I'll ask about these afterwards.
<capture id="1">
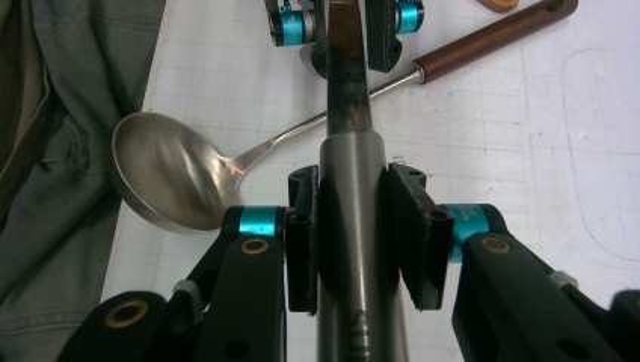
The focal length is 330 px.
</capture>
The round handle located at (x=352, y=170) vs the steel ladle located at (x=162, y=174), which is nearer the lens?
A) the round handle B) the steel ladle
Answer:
A
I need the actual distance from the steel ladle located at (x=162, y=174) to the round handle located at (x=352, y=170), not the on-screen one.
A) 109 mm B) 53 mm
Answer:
A
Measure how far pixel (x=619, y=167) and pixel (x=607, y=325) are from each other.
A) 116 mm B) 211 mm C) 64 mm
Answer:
B
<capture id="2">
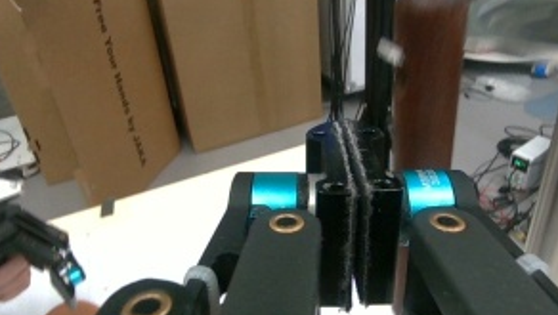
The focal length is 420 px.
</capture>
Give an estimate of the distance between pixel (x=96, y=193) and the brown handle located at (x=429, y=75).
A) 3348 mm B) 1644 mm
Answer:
B
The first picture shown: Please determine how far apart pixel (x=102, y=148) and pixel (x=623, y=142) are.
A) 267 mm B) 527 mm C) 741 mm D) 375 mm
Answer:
D
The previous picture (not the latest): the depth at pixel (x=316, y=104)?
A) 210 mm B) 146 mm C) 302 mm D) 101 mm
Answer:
A
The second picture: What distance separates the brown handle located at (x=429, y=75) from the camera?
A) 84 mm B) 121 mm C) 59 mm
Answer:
B
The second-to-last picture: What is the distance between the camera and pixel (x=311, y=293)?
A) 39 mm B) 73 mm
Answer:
B
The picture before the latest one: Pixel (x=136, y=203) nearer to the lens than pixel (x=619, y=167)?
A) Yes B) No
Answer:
A
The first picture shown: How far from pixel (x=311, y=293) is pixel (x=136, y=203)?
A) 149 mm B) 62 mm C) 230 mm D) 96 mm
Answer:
D
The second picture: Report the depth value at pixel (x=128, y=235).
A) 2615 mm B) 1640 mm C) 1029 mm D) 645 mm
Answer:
D
